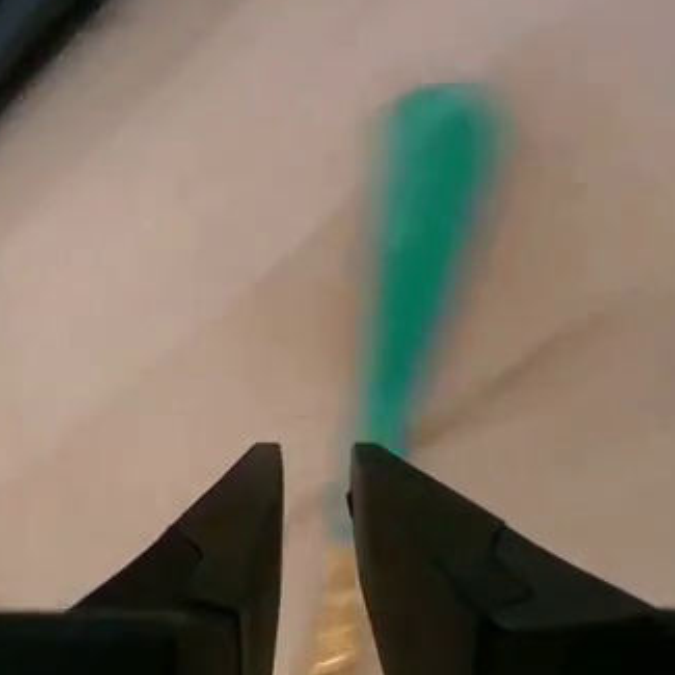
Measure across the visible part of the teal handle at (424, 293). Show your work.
Actual span: about 7.3 cm
Edges: (406, 448), (450, 85)
Span in the image = sqrt((450 - 406)^2 + (448 - 85)^2) = 366 px
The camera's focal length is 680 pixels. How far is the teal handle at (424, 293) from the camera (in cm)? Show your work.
Depth = focal length * actual span / span in the image = 680 * 7.3 / 366 = 13.6 cm
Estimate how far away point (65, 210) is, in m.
0.151
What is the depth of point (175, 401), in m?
0.156
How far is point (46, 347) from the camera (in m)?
0.161
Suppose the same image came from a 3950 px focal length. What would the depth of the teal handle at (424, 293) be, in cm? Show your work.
Depth = focal length * actual span / span in the image = 3950 * 7.3 / 366 = 78.8 cm
